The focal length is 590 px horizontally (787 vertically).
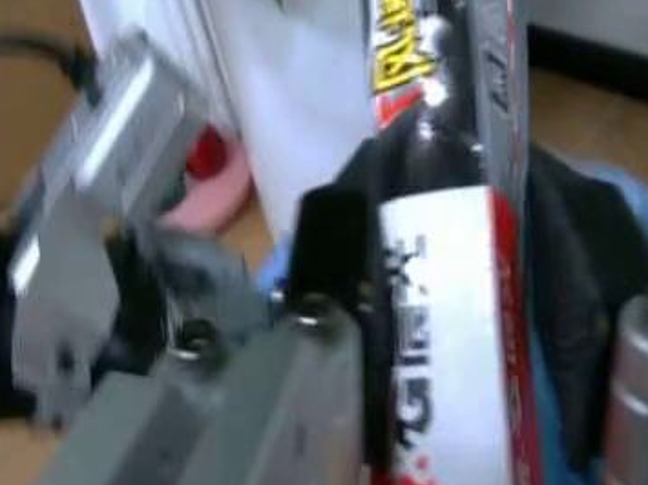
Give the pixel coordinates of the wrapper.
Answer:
[438,97]

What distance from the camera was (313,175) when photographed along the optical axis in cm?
69.5

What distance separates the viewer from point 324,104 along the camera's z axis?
63.6 centimetres

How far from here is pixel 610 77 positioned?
2.986 ft

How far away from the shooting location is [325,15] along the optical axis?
1.905 ft

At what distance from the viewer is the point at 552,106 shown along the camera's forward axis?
3.057 feet

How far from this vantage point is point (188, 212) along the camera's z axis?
93.5 centimetres

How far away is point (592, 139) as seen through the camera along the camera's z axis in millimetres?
857
